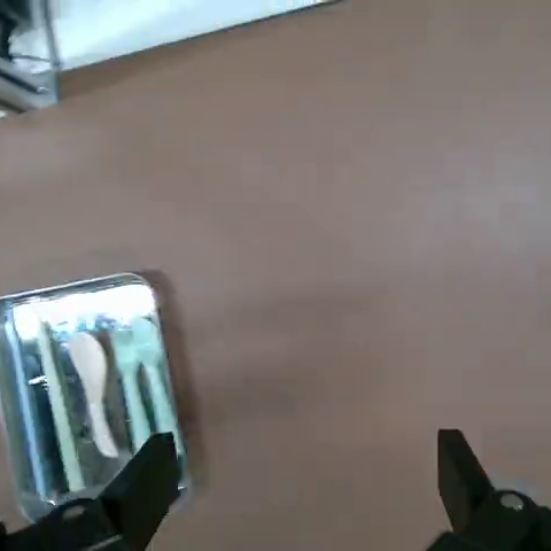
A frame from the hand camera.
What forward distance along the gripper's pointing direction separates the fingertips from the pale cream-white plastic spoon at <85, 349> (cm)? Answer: About 34 centimeters
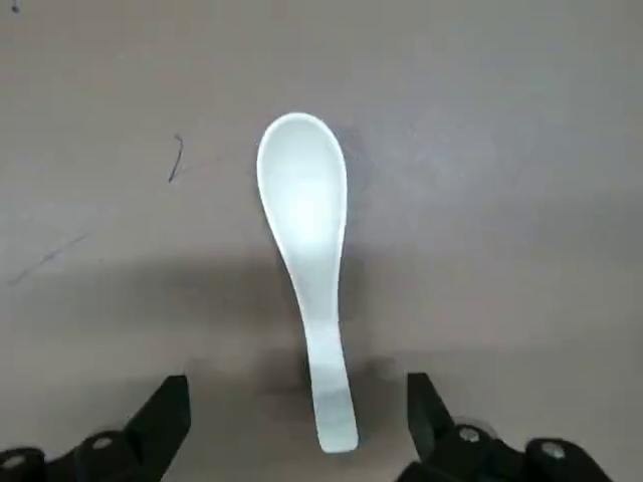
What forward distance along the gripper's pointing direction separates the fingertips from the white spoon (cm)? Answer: About 1 centimeter
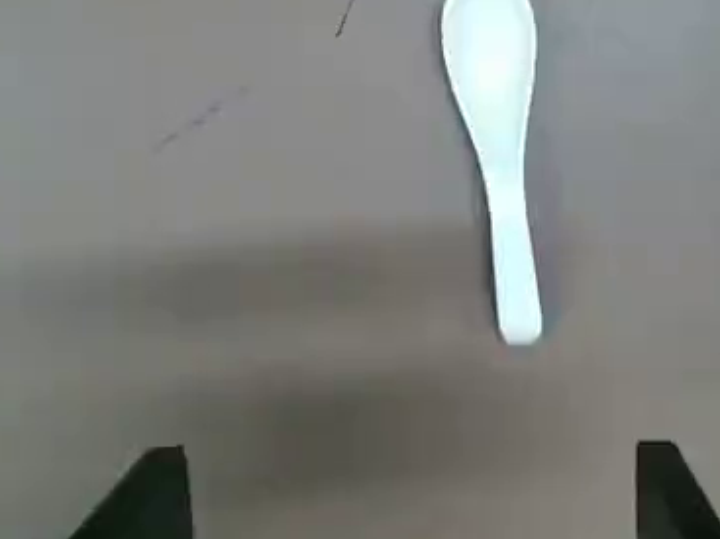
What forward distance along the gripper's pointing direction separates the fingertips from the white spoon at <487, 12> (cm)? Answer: About 15 centimeters
